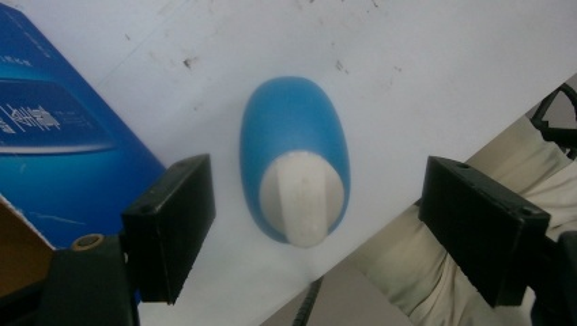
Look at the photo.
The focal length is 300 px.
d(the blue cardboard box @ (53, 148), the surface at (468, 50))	35.5 cm
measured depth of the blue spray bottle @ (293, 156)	11.4 cm
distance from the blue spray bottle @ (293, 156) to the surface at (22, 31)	27.3 cm
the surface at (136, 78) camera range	27.8 cm
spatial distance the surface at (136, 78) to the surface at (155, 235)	25.6 cm
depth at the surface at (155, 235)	7.1 cm
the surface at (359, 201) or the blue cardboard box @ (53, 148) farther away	the surface at (359, 201)
